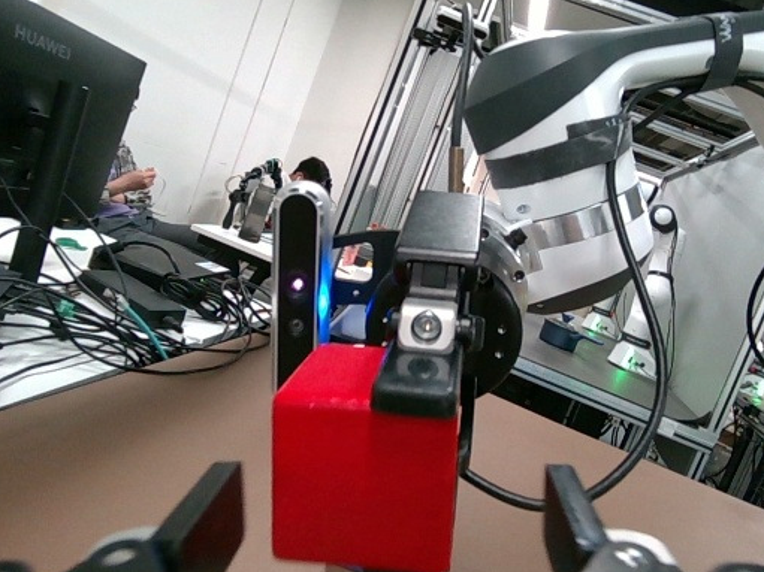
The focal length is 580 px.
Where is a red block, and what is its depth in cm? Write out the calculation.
Location: (364, 478)
Opposite edges: (356, 565), (372, 347)
Span in the image = √((372 − 356)² + (565 − 347)²) = 219 px
Real span ≈ 7.0 cm
Depth = focal length × real span ÷ span in the image = 580 × 7.0 ÷ 219 = 18.5 cm
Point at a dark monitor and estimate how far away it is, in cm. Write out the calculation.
Location: (42, 94)
Opposite edges: (10, 216), (46, 11)
Span in the image = √((46 − 10)² + (216 − 11)²) = 208 px
Real span ≈ 31.4 cm
Depth = focal length × real span ÷ span in the image = 580 × 31.4 ÷ 208 = 87.6 cm
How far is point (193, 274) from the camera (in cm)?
118.3
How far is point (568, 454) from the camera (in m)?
1.117
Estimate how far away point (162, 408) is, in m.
0.718
